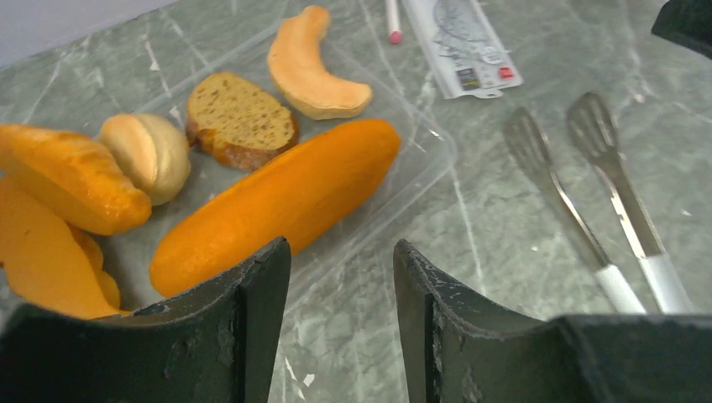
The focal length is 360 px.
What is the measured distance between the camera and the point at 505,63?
371 mm

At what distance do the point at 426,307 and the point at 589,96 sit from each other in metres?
0.364

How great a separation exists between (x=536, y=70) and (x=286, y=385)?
1.226 ft

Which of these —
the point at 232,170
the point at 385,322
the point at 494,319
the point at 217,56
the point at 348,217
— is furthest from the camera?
the point at 217,56

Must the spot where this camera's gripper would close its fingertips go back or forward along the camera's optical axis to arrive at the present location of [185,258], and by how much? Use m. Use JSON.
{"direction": "forward", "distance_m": 0.093}

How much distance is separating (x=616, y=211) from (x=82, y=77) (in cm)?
54.2

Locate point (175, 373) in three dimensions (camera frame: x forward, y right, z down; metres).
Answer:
(0.061, -0.030, 0.029)

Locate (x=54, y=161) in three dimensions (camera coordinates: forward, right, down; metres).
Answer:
(0.235, -0.198, -0.028)

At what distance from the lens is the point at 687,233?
0.292m

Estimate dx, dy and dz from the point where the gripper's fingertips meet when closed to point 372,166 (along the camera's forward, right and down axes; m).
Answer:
(0.122, 0.019, -0.045)

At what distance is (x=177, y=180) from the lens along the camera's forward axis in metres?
0.288

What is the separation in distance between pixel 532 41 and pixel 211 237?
14.94 inches

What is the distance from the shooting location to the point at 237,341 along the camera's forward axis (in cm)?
9.2

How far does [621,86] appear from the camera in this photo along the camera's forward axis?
1.175 ft

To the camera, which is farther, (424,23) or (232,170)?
(424,23)

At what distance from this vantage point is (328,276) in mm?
287

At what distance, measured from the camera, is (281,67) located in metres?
0.328

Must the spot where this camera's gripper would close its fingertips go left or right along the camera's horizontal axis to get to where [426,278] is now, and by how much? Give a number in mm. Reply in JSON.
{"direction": "right", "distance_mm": 26}

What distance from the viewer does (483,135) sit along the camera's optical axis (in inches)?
13.36

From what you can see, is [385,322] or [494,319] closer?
[494,319]

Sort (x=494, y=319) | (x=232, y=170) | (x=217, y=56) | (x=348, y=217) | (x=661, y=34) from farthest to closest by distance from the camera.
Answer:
(x=217, y=56)
(x=232, y=170)
(x=348, y=217)
(x=661, y=34)
(x=494, y=319)

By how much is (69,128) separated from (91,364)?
0.413m

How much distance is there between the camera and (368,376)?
10.08 inches

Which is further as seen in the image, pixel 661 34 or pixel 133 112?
pixel 133 112

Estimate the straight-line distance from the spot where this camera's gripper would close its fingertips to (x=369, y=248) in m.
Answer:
0.149

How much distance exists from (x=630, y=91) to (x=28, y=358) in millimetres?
459

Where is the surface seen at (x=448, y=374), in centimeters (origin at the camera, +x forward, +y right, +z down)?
(7.1, 1.8, 3.4)
